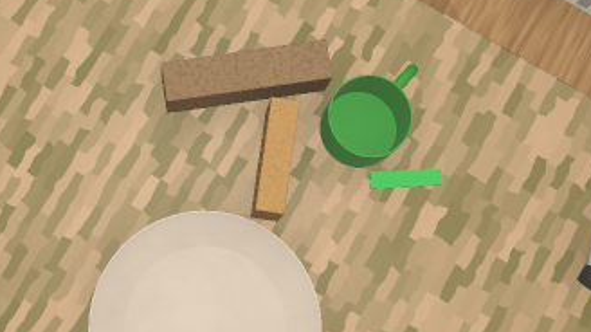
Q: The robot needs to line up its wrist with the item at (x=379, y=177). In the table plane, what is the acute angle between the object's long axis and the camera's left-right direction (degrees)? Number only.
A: 4
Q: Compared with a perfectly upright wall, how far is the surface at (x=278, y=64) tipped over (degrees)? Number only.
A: 90
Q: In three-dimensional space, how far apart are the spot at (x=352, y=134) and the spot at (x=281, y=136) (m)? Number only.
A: 0.095
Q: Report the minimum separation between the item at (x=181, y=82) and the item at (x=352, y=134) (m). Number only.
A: 0.010
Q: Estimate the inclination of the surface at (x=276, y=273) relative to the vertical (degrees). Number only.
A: 68
